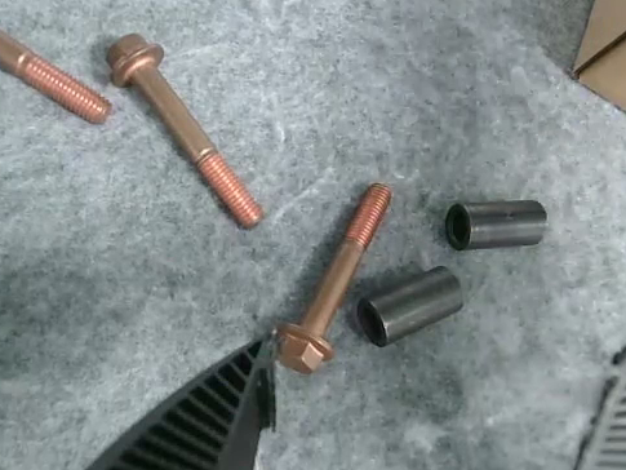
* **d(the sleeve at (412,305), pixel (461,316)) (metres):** 0.03
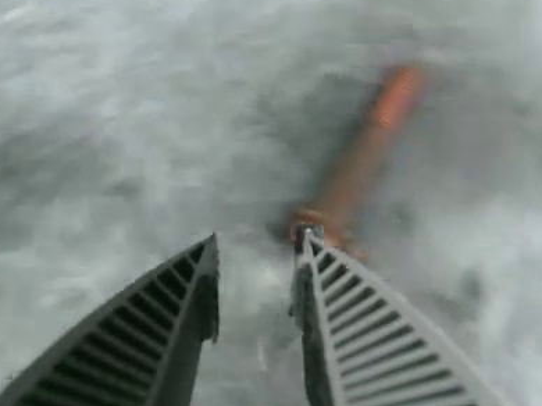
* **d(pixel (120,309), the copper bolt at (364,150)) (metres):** 0.11
